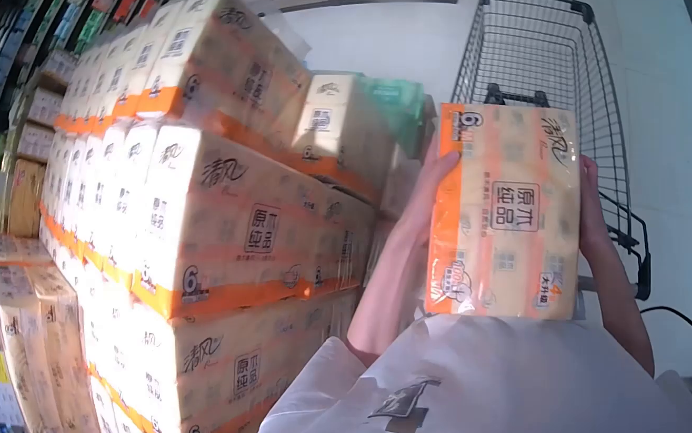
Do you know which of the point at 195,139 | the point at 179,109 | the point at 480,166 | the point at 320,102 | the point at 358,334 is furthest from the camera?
the point at 320,102

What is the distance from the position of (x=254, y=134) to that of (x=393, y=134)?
42.3cm

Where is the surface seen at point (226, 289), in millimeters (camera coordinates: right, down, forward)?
(-149, 88, 373)

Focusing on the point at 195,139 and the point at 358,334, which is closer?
the point at 195,139

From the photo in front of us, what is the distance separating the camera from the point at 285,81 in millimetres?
526

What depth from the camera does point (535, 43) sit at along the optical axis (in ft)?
2.928

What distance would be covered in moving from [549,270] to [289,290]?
0.389 meters

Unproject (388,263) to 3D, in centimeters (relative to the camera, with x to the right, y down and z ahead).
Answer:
(5.8, 6.5, 44.3)

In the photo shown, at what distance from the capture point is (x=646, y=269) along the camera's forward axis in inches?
15.88

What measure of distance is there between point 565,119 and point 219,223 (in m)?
0.456

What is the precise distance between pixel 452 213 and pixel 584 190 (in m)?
0.197

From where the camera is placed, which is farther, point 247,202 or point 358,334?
point 358,334

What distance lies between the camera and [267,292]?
1.508 ft

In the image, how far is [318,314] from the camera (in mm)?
605

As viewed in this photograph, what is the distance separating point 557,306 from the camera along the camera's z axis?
332mm

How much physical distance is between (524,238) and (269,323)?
385 mm

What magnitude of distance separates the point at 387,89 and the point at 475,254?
0.652 meters

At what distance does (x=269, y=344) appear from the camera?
46.8cm

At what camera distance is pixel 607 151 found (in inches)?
23.87

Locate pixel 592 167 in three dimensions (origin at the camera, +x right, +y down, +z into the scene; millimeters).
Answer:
(352, -74, 366)

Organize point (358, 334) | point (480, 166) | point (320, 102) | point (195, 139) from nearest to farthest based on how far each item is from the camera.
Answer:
point (195, 139)
point (480, 166)
point (358, 334)
point (320, 102)

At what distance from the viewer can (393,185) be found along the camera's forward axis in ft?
2.664

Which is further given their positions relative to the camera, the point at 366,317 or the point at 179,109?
the point at 366,317
